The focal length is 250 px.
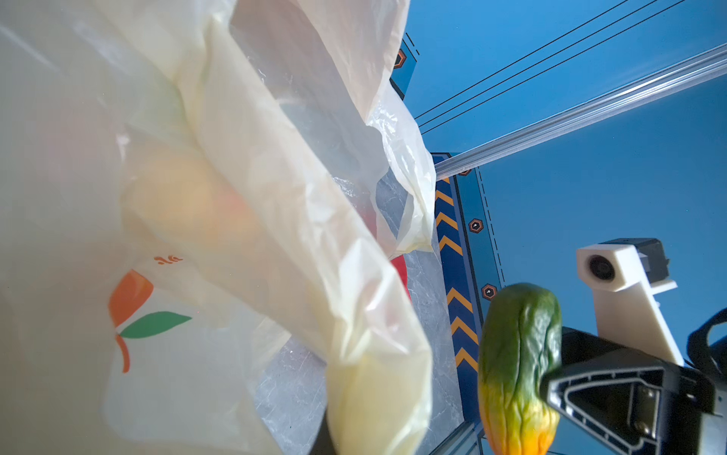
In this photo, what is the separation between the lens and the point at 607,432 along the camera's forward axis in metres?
0.164

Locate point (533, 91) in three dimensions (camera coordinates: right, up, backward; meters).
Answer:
(0.454, 0.314, -0.644)

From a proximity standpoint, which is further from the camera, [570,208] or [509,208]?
[509,208]

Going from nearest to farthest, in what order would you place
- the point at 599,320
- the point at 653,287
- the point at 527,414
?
1. the point at 527,414
2. the point at 653,287
3. the point at 599,320

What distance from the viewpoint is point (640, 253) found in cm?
19.3

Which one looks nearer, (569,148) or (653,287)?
(653,287)

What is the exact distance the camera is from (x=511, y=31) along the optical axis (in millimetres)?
510

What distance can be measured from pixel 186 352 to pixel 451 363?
656 mm

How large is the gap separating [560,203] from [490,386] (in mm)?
725

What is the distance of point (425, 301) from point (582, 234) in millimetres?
439

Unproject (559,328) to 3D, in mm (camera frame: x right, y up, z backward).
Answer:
(135, -64, -167)

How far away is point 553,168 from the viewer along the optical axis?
2.391 feet

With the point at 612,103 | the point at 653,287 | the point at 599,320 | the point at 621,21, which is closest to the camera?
the point at 653,287

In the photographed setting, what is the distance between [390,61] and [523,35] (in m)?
0.579

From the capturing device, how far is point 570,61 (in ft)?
1.884

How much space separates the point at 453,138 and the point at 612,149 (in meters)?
0.392

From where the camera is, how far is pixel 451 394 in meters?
0.641

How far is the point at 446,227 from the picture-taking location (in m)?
0.888

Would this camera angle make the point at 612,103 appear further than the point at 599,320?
Yes

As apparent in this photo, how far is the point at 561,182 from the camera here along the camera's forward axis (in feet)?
2.324

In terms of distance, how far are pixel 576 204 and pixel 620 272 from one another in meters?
0.629

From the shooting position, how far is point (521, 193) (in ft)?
2.510

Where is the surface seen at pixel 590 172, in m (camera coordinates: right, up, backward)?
(0.626, 0.127, -0.675)
